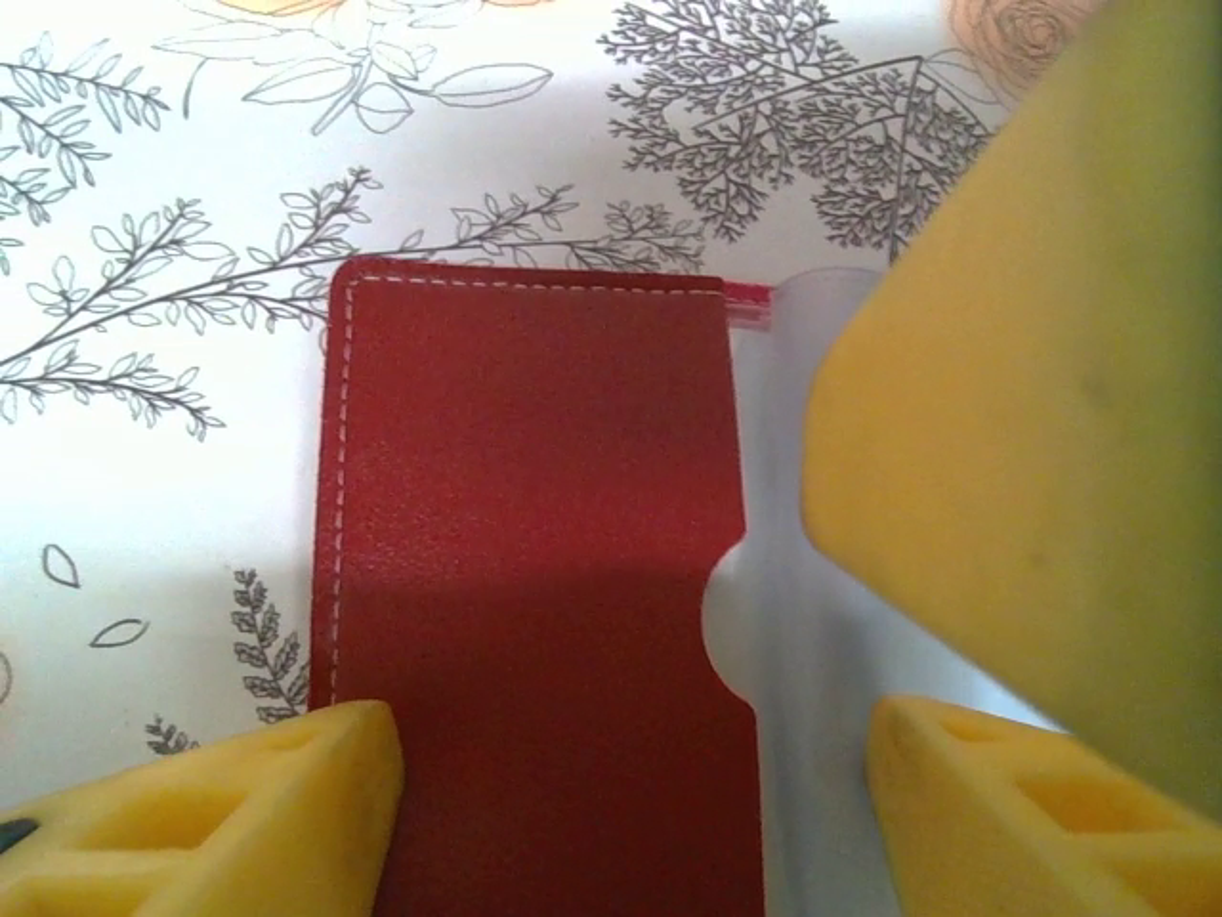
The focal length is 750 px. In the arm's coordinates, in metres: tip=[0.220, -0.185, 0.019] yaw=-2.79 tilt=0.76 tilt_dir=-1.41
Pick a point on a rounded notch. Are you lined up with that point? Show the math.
Rounded notch: at (732, 616)
Where the gripper would land, going straight down: (625, 729)
Offset right in the picture: about 0.016 m
Offset up in the picture: about 0.015 m
Picture right, in the arm's axes = (cos(yaw), sin(yaw)) = (cos(-2.79), sin(-2.79)) = (-0.939, -0.344)
Picture up, in the arm's axes = (-sin(yaw), cos(yaw)) = (0.344, -0.939)
Move = offset right * picture right + offset up * picture up = 0.016 * (-0.939, -0.344) + 0.015 * (0.344, -0.939) = (-0.010, -0.020) m
Target = tip + move = (0.220, -0.185) + (-0.010, -0.020) = (0.210, -0.205) m
Length of the move = sqrt((-0.010)^2 + (-0.020)^2) = 0.022 m
Lined up (within 0.02 m)? 0.022 >= 0.02, so no
